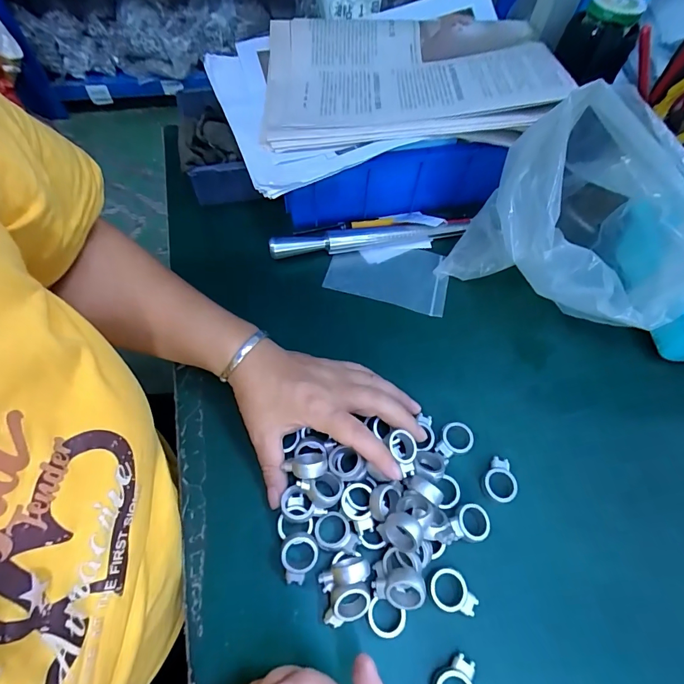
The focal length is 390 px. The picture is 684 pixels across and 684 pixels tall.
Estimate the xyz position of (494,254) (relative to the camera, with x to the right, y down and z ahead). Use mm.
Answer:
(150, -86, 389)

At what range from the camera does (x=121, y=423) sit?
8.20 inches

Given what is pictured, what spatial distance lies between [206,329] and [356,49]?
336mm

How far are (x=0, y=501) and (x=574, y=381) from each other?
0.41 meters

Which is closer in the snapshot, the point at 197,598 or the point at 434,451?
the point at 197,598

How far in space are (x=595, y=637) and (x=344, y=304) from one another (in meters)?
0.33

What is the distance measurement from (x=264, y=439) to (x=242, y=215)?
0.28m

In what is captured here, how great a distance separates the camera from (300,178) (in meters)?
0.34

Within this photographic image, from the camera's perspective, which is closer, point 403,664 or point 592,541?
point 403,664

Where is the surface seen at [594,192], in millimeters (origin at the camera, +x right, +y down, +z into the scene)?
(254, -150, 396)

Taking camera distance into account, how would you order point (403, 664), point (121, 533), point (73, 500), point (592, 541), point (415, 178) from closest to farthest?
point (73, 500)
point (121, 533)
point (403, 664)
point (592, 541)
point (415, 178)

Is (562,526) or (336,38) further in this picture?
(336,38)

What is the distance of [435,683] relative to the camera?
9.96 inches

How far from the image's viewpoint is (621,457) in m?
0.34

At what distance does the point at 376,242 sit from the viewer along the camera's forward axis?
42.4cm

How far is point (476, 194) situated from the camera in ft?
1.47

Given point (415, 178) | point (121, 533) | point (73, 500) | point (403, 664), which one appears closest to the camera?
point (73, 500)

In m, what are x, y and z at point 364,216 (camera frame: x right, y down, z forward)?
(0.025, -0.140, 0.440)

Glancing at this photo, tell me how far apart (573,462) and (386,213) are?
0.31 meters

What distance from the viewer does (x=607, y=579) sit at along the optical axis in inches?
11.65

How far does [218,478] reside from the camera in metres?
0.31

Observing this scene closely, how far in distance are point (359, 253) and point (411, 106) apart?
14.3cm

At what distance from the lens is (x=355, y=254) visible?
42.6 centimetres
